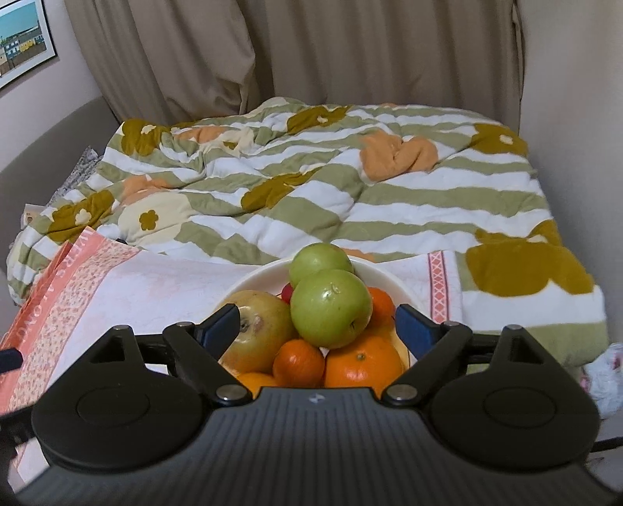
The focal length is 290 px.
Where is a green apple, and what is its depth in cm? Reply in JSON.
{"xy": [329, 303], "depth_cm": 17.9}
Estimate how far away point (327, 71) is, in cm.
114.3
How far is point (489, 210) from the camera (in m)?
0.55
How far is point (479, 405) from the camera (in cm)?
4.7
